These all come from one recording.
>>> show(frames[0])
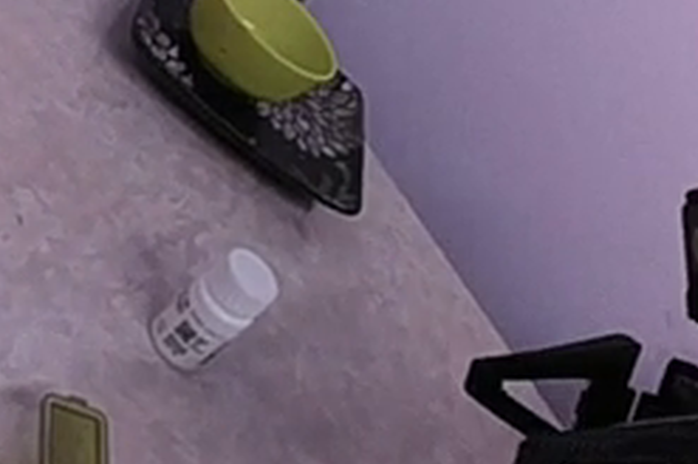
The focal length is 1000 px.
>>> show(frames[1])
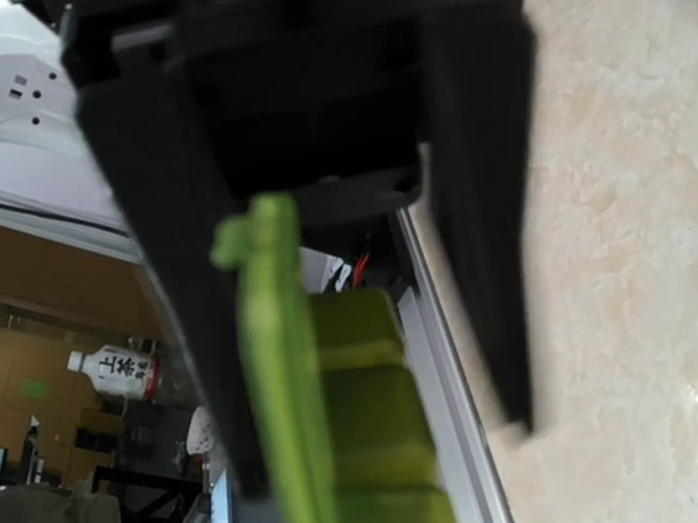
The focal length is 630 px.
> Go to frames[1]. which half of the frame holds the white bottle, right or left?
left
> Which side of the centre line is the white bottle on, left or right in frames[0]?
left
